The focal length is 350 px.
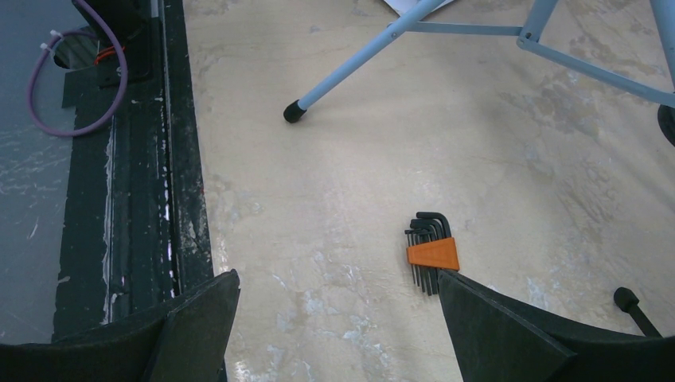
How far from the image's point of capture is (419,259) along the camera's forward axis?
1.034 feet

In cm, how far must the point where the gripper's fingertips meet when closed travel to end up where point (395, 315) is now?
18.8

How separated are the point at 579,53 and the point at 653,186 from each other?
0.194 metres

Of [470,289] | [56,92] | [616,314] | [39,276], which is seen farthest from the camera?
[56,92]

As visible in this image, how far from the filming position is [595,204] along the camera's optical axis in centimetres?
34.6

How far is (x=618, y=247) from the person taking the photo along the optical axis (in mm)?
326

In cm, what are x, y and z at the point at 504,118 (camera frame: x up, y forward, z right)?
(9.0, 40.1, 18.7)

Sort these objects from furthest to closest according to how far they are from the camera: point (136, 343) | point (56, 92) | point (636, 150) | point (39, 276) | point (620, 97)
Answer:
point (56, 92) > point (620, 97) > point (636, 150) > point (39, 276) > point (136, 343)

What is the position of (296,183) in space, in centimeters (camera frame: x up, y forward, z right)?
(1.3, 38.0, -5.2)

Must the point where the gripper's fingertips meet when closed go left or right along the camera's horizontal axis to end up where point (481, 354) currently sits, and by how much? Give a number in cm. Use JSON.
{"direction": "right", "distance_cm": 4.3}

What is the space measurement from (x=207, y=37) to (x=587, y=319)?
56.9cm

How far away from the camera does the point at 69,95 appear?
1.474ft

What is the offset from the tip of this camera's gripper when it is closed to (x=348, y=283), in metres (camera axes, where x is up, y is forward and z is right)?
(-0.048, 0.182, 0.007)

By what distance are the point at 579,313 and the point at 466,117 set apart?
23.1 cm

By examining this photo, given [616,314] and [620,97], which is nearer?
[616,314]

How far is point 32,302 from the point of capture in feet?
1.085

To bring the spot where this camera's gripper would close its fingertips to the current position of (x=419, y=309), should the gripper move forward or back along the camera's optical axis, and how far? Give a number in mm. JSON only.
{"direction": "forward", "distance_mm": 167}

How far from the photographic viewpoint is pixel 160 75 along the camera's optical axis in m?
0.462

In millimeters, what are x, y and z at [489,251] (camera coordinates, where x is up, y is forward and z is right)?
(-55, 333, 141)

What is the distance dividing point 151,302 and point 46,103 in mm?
326

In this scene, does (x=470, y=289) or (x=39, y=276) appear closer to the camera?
(x=470, y=289)

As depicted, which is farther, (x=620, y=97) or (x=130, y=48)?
(x=130, y=48)

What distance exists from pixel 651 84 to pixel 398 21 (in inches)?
13.09

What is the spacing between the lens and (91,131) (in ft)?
1.378

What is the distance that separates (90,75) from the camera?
18.24 inches

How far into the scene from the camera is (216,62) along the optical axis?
473 mm

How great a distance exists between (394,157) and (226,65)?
0.268 meters
